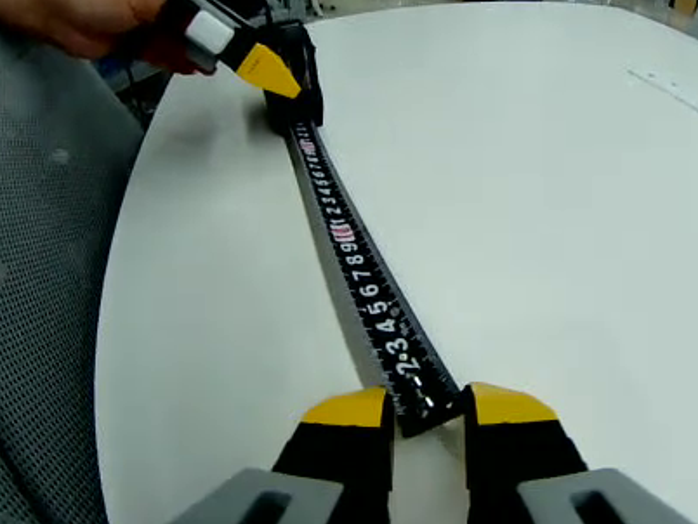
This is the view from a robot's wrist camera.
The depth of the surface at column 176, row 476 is 128mm.
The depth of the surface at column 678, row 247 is 150mm.
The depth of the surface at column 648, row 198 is 179mm.
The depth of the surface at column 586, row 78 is 305mm.
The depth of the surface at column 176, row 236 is 226mm.
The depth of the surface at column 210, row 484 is 125mm.
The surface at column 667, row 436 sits 95mm from the camera.
